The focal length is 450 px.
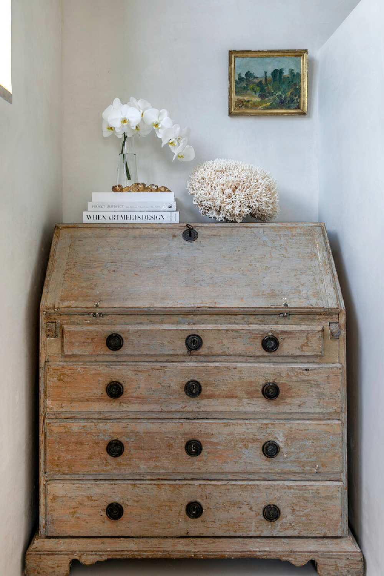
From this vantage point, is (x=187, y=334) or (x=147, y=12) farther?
(x=147, y=12)

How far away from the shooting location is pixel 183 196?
2.14 meters

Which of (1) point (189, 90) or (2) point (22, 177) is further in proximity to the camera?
(1) point (189, 90)

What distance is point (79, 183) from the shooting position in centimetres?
213

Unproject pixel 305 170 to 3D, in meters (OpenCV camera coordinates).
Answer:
(0.53, -0.55, 2.12)

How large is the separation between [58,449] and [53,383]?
0.23 metres

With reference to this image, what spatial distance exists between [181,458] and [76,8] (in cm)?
203

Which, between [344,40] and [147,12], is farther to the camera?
[147,12]

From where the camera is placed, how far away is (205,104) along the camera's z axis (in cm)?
212

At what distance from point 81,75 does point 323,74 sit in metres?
1.11

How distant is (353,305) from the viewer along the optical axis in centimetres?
170

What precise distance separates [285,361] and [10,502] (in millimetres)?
1019

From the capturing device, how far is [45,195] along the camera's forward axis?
184 cm

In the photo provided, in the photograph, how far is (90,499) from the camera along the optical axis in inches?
62.4

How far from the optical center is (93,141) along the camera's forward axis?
83.6 inches

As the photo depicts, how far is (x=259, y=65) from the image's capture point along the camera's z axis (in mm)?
2088

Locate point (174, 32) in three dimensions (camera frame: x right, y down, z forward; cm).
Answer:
(-8, -119, 211)

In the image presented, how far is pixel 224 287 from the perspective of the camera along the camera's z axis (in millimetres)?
1623

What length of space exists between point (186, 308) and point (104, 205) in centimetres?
57

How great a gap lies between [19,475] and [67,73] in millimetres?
1736

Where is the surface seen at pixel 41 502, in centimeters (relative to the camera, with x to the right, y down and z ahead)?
(-53, 75, 158)
